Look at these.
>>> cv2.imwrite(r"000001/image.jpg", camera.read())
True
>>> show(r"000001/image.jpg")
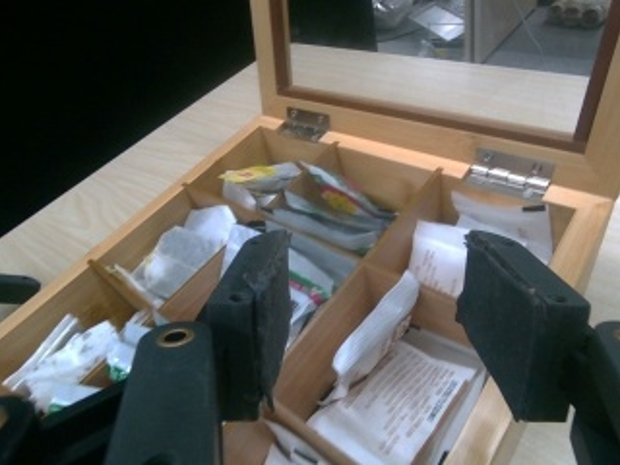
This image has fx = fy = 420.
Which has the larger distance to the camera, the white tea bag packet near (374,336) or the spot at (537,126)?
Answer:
The spot at (537,126)
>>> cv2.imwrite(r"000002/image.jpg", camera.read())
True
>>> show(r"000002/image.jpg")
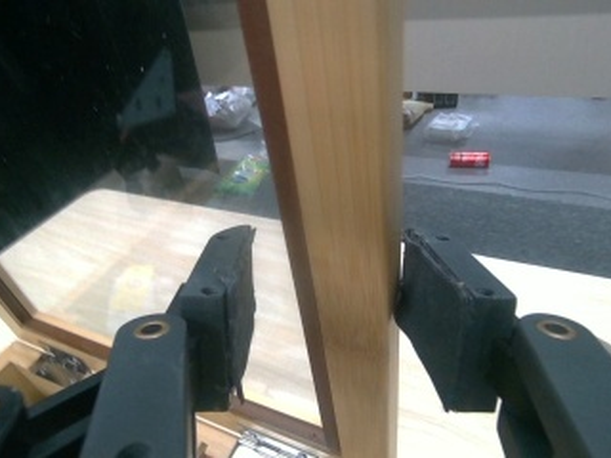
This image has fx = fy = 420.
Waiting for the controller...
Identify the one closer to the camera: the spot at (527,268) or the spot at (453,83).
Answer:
The spot at (527,268)
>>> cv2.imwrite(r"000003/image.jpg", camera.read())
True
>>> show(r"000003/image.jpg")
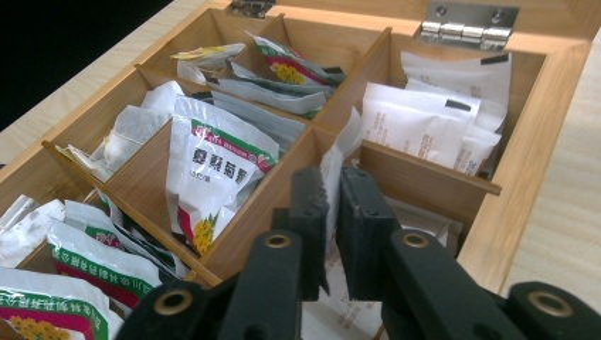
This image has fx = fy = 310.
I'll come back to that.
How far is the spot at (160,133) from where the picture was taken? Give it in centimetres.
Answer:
15.2 cm
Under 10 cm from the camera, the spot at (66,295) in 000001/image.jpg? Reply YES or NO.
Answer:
NO
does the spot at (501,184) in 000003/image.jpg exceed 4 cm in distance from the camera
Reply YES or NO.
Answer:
YES
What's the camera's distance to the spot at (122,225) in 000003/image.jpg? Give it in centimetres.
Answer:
11.7 cm
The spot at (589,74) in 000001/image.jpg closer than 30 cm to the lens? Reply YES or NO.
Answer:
YES
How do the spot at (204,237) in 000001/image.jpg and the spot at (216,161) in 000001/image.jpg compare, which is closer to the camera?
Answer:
The spot at (204,237) in 000001/image.jpg
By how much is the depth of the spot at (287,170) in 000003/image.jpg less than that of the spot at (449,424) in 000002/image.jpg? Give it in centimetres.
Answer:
12.6 cm
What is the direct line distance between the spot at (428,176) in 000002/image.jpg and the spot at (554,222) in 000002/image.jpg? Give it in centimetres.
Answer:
45.4 cm
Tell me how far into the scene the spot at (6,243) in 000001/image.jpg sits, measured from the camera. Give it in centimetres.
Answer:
41.6 cm
